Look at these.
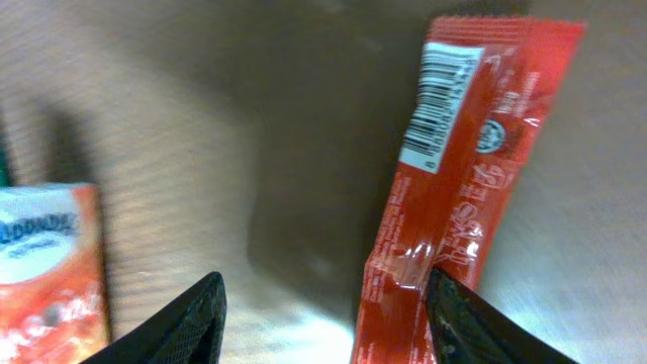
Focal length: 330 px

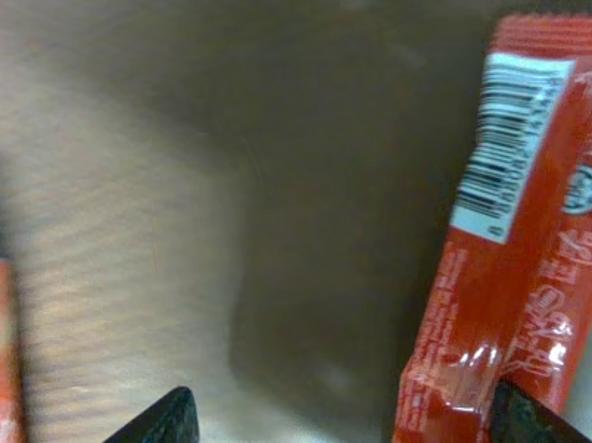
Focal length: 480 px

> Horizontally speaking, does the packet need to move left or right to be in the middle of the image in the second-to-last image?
left
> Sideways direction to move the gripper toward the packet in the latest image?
right
